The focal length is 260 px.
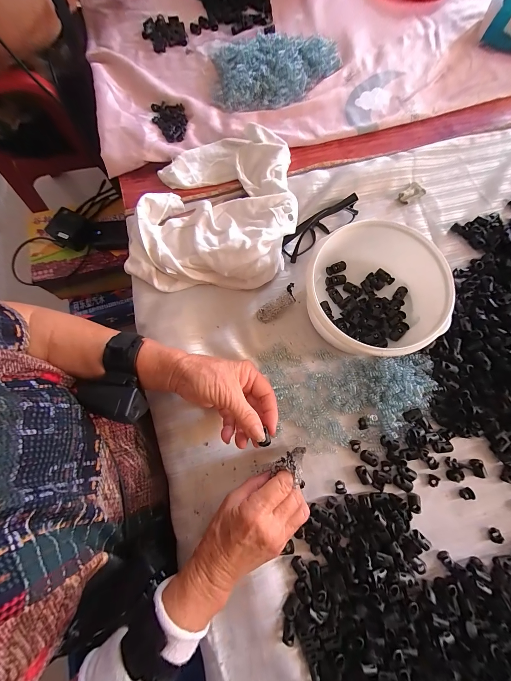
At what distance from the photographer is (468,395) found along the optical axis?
317 millimetres

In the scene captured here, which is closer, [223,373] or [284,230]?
[223,373]

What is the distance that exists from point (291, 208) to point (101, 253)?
58.5cm

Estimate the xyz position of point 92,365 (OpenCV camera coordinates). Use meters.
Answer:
(-0.177, 0.027, 0.286)

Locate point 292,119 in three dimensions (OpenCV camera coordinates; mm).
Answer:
(65, -387, 463)

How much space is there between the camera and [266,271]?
13.95 inches

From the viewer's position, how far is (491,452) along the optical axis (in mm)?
328

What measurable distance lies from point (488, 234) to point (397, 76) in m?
0.34

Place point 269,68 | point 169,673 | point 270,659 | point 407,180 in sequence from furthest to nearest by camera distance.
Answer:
point 269,68
point 407,180
point 270,659
point 169,673

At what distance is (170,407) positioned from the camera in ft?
1.09

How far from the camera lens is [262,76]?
47.2 cm

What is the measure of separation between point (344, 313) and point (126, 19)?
34.68 inches

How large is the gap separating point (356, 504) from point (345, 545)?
0.148ft

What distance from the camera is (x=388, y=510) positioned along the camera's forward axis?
0.30 meters

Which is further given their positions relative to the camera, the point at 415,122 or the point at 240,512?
the point at 415,122

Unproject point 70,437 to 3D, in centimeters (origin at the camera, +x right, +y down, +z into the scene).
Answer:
(-17.9, 9.4, 25.6)

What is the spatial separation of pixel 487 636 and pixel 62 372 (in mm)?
534

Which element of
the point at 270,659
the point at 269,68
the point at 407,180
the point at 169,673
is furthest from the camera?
the point at 269,68

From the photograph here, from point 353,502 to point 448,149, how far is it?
0.55 meters

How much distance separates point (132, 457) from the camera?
12.94 inches

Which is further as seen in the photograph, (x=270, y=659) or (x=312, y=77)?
(x=312, y=77)

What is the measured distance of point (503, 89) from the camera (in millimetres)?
465

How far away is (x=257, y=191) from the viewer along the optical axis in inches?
15.48
